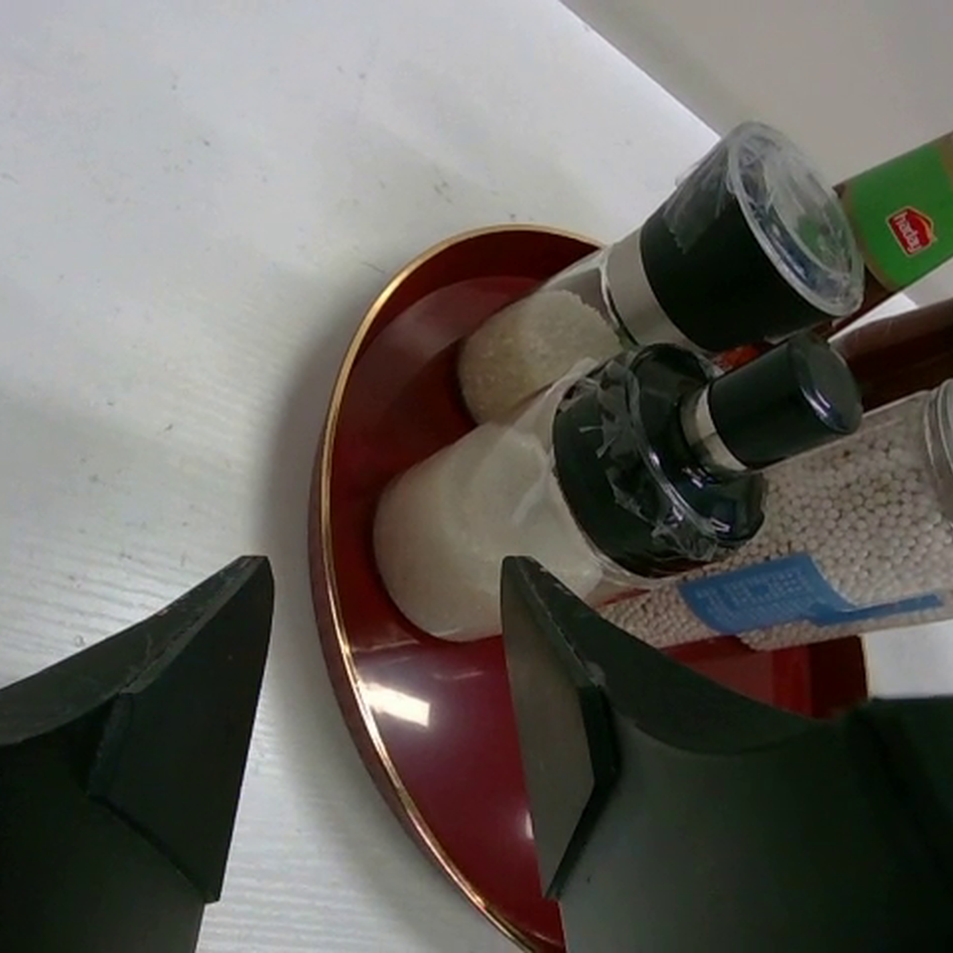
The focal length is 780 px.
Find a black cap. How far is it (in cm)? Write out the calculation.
Position in the image: (783, 406)
Endpoints: (748, 364), (795, 456)
Size in the image = sqrt((795 - 748)^2 + (456 - 364)^2) = 103 px
Physical size ≈ 2.3 cm
Depth = focal length * physical size / size in the image = 780 * 2.3 / 103 = 17.4 cm
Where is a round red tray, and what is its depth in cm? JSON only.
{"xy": [425, 703], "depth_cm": 25.4}
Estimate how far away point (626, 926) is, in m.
0.074
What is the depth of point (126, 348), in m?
0.237
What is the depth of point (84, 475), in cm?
21.7
